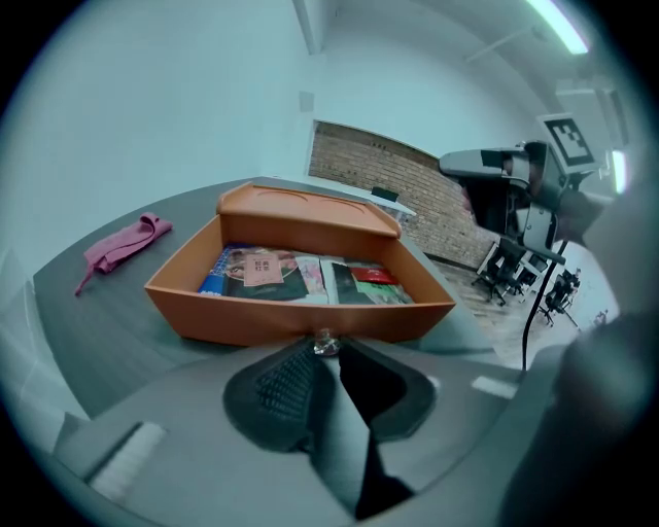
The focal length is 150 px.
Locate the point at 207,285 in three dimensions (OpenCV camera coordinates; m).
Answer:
(-0.108, 0.021, 0.122)

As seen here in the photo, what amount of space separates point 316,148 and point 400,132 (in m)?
0.90

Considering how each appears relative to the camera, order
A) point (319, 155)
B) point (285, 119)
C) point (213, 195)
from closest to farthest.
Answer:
point (213, 195) → point (285, 119) → point (319, 155)

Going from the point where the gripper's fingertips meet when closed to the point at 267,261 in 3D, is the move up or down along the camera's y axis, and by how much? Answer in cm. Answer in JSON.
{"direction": "up", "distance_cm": 5.4}

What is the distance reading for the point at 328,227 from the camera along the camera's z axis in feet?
0.61

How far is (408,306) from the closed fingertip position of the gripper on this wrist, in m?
0.06

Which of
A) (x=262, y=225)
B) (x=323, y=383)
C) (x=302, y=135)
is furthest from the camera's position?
(x=302, y=135)

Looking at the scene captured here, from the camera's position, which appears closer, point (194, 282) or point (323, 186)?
point (194, 282)

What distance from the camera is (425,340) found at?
141 mm

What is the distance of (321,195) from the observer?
0.28m

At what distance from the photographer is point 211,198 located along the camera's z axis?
38.6cm

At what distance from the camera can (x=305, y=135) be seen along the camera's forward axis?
1278 millimetres

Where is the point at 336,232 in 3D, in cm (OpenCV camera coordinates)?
(1.3, -3.8, 19.1)

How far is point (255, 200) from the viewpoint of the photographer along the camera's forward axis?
194 millimetres

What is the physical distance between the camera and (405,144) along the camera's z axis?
51.82 inches

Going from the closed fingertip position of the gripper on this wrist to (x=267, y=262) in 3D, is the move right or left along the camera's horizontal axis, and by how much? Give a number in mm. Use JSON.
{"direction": "left", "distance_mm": 70}

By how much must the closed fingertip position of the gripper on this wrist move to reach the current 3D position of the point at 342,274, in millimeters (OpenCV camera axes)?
(11, -40, 67)

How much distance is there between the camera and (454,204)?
1.64 meters

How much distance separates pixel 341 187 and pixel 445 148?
1.36 meters

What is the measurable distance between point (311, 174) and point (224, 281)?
184.3 cm

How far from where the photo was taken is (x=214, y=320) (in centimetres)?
9.5

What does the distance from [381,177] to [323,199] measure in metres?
1.71

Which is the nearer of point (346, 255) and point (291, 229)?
point (291, 229)

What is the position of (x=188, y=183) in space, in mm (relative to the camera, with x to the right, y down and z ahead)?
(-493, -286, 417)

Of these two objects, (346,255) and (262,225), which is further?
(346,255)

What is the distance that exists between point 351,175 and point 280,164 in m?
0.83

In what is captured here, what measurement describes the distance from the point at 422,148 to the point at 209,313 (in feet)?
6.73
